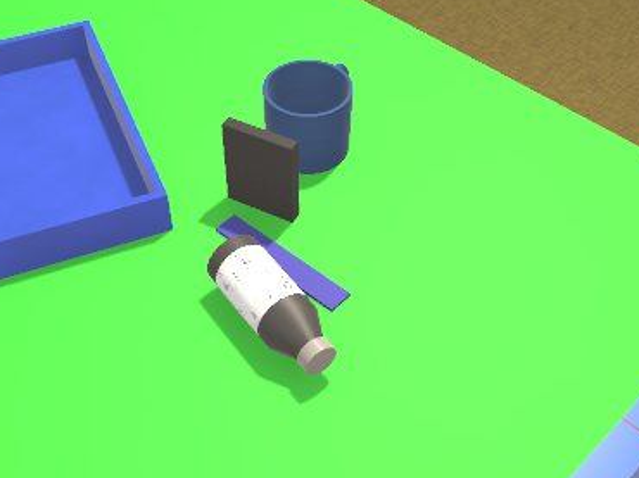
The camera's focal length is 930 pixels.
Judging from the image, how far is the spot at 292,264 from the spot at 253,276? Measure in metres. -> 0.079
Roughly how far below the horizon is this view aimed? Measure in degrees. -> 47
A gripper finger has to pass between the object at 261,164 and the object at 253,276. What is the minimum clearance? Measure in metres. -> 0.060
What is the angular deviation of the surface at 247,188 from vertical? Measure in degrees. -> 0
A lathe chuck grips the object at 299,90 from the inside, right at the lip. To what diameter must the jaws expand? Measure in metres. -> 0.079
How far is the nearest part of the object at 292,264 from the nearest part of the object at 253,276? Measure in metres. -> 0.011
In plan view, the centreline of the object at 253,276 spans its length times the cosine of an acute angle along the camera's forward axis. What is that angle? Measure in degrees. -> 36
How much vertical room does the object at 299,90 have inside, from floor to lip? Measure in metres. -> 0.067
